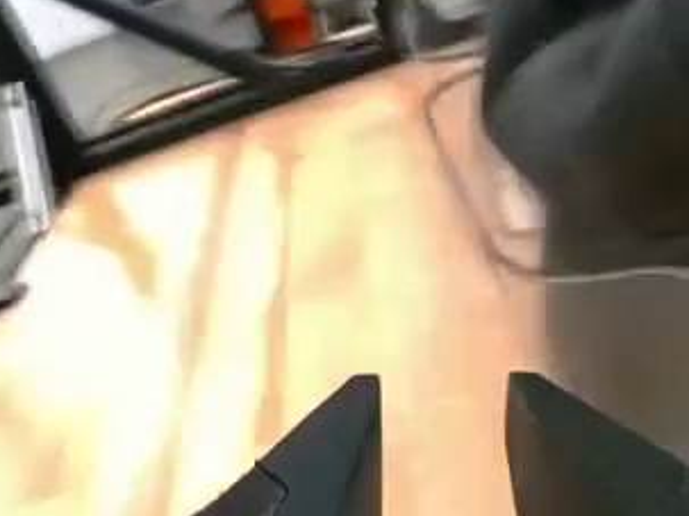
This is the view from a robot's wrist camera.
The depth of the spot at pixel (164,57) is 75 cm.
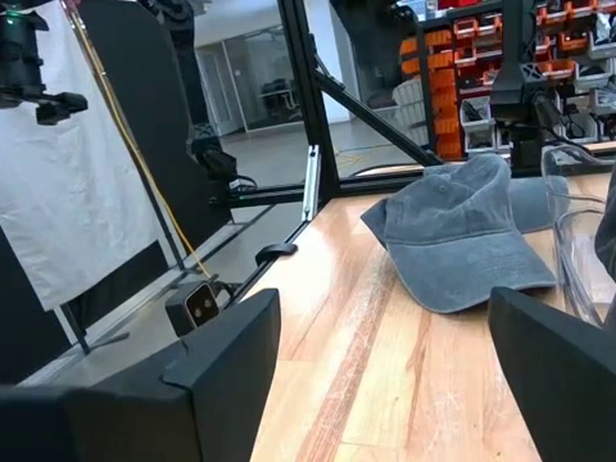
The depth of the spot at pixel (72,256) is 238 cm.
